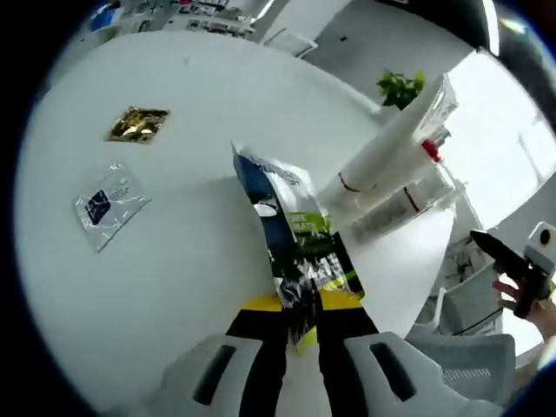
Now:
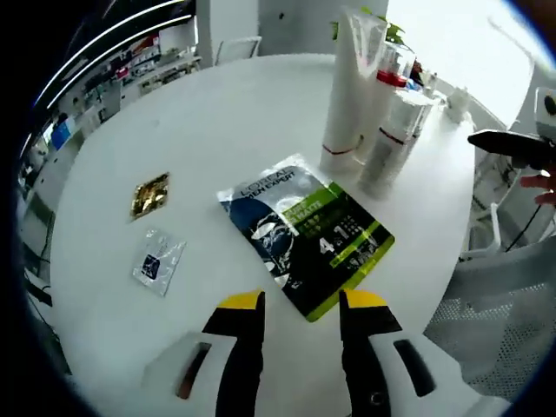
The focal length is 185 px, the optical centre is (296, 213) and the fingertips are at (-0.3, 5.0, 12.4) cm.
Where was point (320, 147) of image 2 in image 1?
[332, 174]
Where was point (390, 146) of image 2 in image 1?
[406, 208]
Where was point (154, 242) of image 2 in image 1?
[114, 179]
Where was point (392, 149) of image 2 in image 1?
[406, 211]
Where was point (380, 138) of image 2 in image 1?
[399, 196]
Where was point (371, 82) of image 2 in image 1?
[416, 145]
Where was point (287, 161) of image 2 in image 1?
[295, 169]
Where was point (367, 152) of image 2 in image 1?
[377, 201]
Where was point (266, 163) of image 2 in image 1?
[274, 159]
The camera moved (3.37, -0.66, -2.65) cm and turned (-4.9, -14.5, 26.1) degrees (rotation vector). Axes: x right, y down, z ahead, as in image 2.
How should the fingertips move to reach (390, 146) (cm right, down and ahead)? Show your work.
In image 1: (406, 208)
Lens distortion: large, but it has little effect on this depth
With the camera's turn undone = (406, 208) rotated by (4.9, 14.5, -26.1) degrees = (462, 118)
Shift in x = 462 - 390 = 72 px
Pixels from centre = 462 - 296 = 166 px
Depth = (focal length × move right - pixels from centre × move ahead) / shift = (185 × 3.37 - 166 × (-2.65)) / 72 = (623.45 - (-439.9)) / 72 = 1063.35 / 72 = 14.8 cm
Right of the camera ≈ 8.8 cm
Down from the camera ≈ -6.2 cm
From the fingertips = (right, down, depth) - fingertips = (8.8, -6.2, 14.8) - (-0.3, 5.0, 12.4) = (9.1, -11.2, 2.4) cm
Is that point where the fingertips would close? no
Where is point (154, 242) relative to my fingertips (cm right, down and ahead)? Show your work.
In image 1: (114, 179)
Lens distortion: too large to triangulate
Estimated depth ≈ 15.6 cm
Right of the camera ≈ -15.6 cm
Down from the camera ≈ 3.3 cm
From the fingertips = (right, down, depth) - fingertips = (-15.6, 3.3, 15.6) - (-0.3, 5.0, 12.4) = (-15.3, -1.7, 3.2) cm
Is that point where the fingertips would close? no
